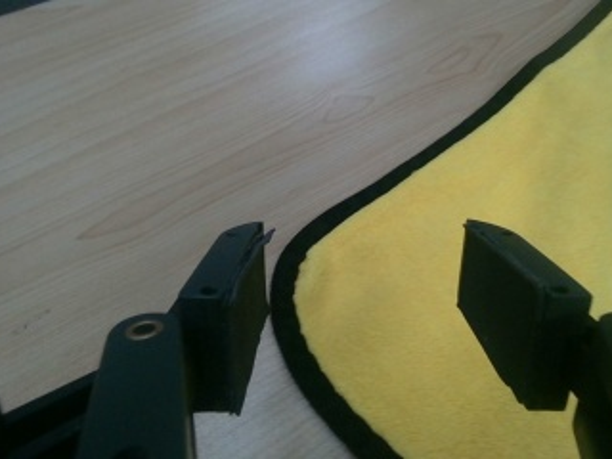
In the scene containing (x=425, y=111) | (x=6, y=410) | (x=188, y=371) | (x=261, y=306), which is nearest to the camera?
(x=188, y=371)

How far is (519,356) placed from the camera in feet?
0.249

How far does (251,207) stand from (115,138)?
8.1cm

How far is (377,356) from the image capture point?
15.1 centimetres

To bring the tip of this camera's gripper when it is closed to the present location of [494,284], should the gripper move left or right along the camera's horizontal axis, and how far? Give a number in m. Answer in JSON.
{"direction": "right", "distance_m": 0.025}

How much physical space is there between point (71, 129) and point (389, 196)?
0.529ft

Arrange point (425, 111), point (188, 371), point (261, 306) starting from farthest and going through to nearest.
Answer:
1. point (425, 111)
2. point (261, 306)
3. point (188, 371)

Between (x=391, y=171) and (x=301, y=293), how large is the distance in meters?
0.074

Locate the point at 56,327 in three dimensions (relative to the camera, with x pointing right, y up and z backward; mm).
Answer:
(-95, -37, -160)

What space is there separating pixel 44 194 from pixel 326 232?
129 millimetres

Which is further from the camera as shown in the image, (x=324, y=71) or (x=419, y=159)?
(x=324, y=71)

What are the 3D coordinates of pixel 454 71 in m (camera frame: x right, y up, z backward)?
(0.083, 0.088, -0.228)

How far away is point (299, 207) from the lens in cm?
18.5

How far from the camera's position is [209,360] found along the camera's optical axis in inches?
2.89

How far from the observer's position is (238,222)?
181 mm

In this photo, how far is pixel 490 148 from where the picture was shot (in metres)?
0.199

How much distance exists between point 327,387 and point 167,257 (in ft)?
0.274

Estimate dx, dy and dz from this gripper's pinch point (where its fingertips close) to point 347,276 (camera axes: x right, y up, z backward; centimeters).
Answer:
(0.2, -1.2, -5.5)

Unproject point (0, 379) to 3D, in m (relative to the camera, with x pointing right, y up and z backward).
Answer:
(-0.109, -0.054, -0.151)

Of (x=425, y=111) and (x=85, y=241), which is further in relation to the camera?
(x=425, y=111)

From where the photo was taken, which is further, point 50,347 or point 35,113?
point 35,113

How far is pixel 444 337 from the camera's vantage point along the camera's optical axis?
152mm

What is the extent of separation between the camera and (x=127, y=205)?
0.187m

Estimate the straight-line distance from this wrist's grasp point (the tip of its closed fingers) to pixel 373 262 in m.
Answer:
0.059

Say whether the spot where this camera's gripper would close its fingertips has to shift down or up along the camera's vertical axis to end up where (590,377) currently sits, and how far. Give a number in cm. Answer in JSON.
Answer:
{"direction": "down", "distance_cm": 1.8}

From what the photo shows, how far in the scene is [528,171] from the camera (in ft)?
0.629

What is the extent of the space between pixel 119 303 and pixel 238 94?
4.79 inches
